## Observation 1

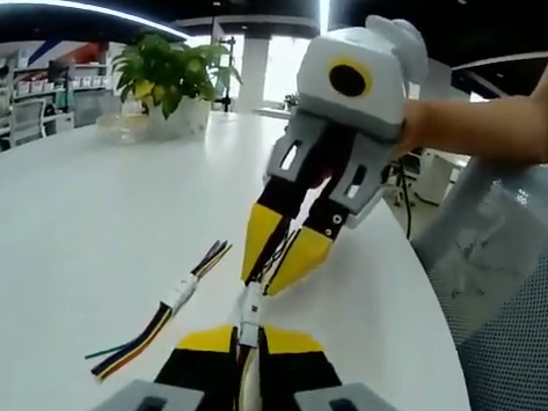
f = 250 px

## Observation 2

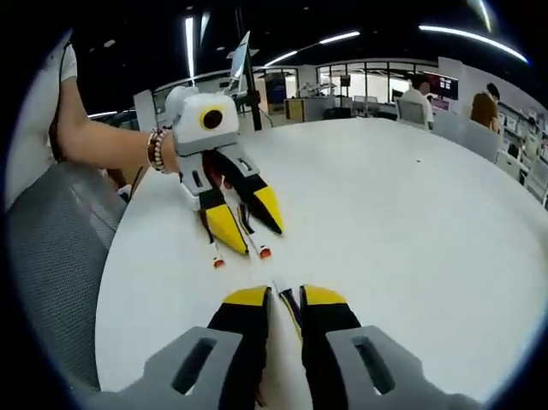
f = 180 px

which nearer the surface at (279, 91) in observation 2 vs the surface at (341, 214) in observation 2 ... The surface at (341, 214) in observation 2.
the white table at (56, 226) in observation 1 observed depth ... 7.5 in.
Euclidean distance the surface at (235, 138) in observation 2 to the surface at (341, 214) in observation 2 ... 6.1 in.
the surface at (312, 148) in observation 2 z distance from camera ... 15.2 in.
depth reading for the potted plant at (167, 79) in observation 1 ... 21.4 in.
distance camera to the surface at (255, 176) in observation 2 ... 7.6 in.
